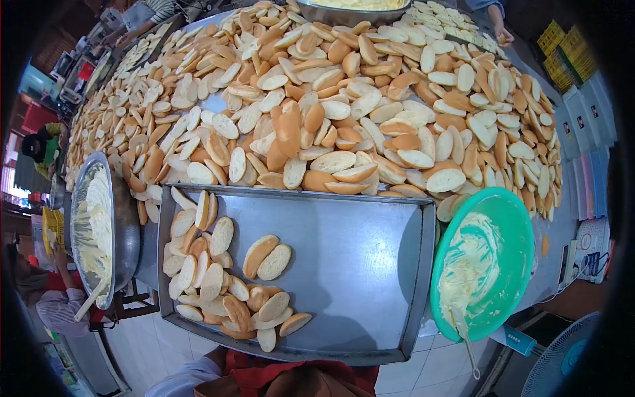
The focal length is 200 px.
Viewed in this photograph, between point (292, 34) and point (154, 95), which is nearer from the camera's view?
point (292, 34)

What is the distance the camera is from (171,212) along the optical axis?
0.430m

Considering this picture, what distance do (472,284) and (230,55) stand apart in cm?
86.9

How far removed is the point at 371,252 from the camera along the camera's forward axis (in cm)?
39.0

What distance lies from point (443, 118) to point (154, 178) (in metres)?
0.750

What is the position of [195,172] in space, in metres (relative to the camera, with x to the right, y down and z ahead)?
(-0.268, -0.047, 0.411)

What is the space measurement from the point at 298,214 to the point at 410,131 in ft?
1.002

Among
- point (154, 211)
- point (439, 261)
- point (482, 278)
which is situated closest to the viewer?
point (439, 261)

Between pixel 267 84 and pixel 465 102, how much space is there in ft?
1.575

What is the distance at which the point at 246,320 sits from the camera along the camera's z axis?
1.137ft

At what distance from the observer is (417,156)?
0.369 m

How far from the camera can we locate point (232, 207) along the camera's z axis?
0.426 metres

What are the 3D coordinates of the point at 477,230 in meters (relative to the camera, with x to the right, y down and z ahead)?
(0.398, 0.090, 0.363)

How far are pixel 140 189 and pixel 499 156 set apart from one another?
0.933 metres

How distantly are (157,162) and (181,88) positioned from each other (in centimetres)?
25.1

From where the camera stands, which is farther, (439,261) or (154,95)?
(154,95)

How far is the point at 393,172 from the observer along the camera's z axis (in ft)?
1.204

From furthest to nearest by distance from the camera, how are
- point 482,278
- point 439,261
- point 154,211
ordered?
point 154,211 → point 482,278 → point 439,261

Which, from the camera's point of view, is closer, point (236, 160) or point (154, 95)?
point (236, 160)

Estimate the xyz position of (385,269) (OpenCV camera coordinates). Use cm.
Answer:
(15.1, 15.7, 38.3)

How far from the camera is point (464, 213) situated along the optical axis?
0.273 m

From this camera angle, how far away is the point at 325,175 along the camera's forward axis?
15.06 inches

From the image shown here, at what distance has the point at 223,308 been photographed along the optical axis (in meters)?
0.357
